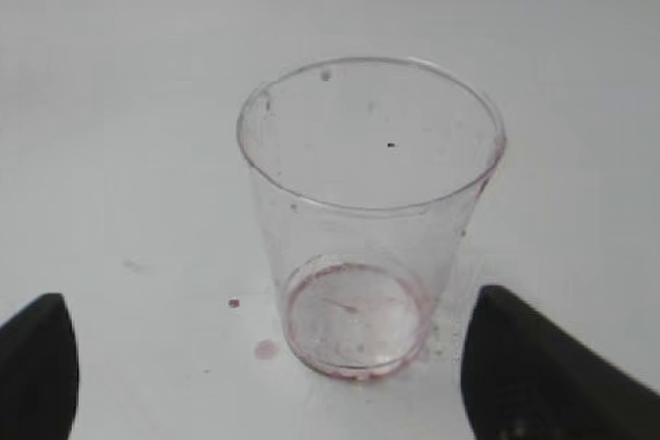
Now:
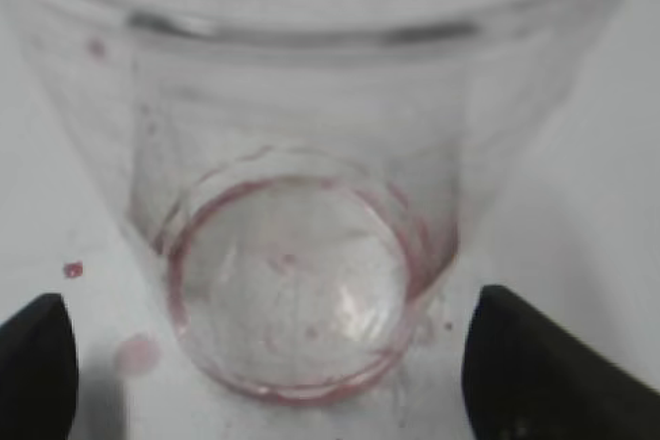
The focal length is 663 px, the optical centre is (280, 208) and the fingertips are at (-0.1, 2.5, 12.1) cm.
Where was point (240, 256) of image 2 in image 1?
[324, 302]
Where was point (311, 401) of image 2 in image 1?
[357, 380]
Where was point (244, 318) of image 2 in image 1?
[324, 336]
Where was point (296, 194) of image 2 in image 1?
[356, 273]
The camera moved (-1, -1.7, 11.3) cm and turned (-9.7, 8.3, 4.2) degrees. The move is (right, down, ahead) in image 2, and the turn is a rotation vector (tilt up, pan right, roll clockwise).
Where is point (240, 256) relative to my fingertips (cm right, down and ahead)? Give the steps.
In image 1: (324, 302)
Lens distortion: small
With the camera's turn undone = (324, 302) rotated by (9.7, -8.3, -4.2) degrees = (230, 189)
Shift in y = 189 - 256 = -67 px
Pixels from centre = 189 - 208 = -19 px
Depth = (focal length * move down - pixels from centre * move ahead) / shift = (663 * (-1.7) - (-19) * 11.3) / (-67) = (-1127.1 - (-214.7)) / (-67) = -912.4 / (-67) = 13.6 cm
Right of the camera = (x - centre x) * depth / focal length = (240 - 280) * 13.6 / 663 = -0.8 cm
Down from the camera = (y - centre y) * depth / focal length = (256 - 208) * 13.6 / 663 = 1.0 cm
From the fingertips = (right, down, depth) - fingertips = (-0.8, 1.0, 13.6) - (-0.1, 2.5, 12.1) = (-0.7, -1.5, 1.5) cm
Is that point where the fingertips would close? no
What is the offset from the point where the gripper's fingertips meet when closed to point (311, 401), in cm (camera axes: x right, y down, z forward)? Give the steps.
In image 1: (357, 380)
Lens distortion: small
With the camera's turn undone = (357, 380) rotated by (9.7, -8.3, -4.2) degrees = (268, 261)
Shift in y = 261 - 401 = -140 px
Pixels from centre = 261 - 208 = 53 px
Depth = (focal length * move down - pixels from centre * move ahead) / shift = (663 * (-1.7) - 53 * 11.3) / (-140) = (-1127.1 - 598.9) / (-140) = -1726 / (-140) = 12.3 cm
Right of the camera = (x - centre x) * depth / focal length = (311 - 280) * 12.3 / 663 = 0.6 cm
Down from the camera = (y - centre y) * depth / focal length = (401 - 208) * 12.3 / 663 = 3.6 cm
From the fingertips = (right, down, depth) - fingertips = (0.6, 3.6, 12.3) - (-0.1, 2.5, 12.1) = (0.7, 1.1, 0.2) cm
Is that point where the fingertips would close? maybe
